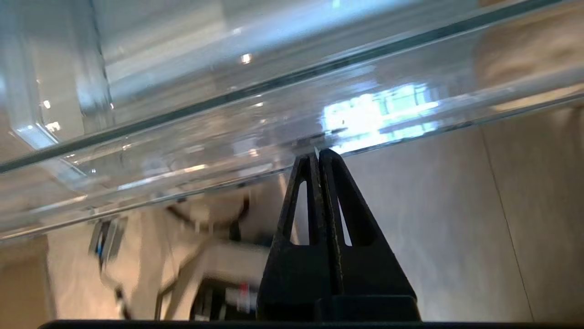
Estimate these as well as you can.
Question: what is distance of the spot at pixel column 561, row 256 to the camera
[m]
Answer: 0.910

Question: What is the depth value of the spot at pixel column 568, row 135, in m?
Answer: 0.915

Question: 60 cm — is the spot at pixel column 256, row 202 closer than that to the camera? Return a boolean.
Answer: False

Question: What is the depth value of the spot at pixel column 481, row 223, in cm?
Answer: 95.6

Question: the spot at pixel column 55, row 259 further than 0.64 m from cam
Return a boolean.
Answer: True

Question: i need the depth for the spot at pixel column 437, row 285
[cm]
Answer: 97.9

